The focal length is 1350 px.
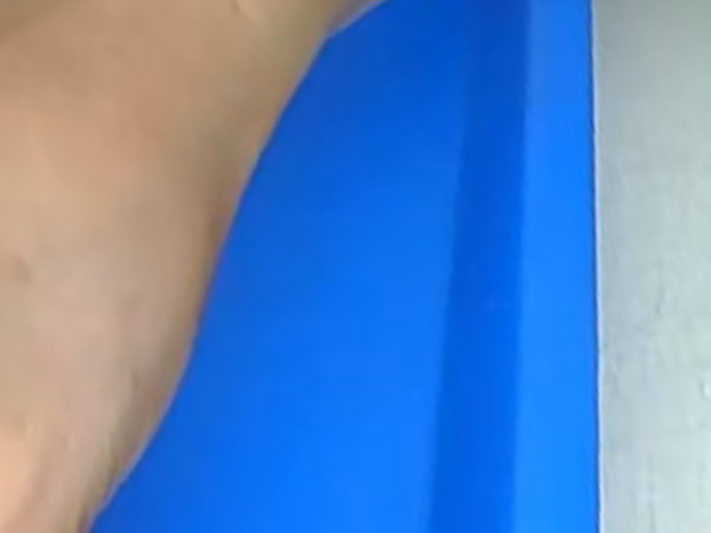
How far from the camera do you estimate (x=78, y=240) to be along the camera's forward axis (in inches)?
6.17

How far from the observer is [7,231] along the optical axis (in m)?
0.15

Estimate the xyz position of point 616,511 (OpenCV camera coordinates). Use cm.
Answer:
(5.0, 4.7, 26.1)

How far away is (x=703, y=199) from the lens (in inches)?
12.49

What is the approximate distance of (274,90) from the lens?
0.18 m

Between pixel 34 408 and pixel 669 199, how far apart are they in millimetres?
197

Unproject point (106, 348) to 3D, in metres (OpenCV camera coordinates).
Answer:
(-0.030, 0.010, 0.160)

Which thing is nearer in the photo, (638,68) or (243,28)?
(243,28)

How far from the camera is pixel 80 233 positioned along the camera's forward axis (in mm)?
157

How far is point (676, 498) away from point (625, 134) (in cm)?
9.7

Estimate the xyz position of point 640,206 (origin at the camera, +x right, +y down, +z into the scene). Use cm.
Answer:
(6.5, -1.4, 31.4)

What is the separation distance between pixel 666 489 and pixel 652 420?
0.62 inches

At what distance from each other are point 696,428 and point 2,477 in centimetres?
16.3

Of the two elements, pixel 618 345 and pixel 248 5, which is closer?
pixel 248 5

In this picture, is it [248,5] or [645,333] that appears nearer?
[248,5]

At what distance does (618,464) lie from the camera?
268 millimetres

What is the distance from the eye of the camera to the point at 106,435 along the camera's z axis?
0.535ft

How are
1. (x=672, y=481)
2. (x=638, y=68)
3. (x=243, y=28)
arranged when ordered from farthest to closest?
1. (x=638, y=68)
2. (x=672, y=481)
3. (x=243, y=28)

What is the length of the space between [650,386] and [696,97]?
9.0cm

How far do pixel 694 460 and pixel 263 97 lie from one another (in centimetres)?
13.4

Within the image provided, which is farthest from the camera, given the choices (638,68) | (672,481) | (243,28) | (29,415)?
(638,68)

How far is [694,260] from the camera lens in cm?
30.5

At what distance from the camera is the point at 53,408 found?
0.16 meters
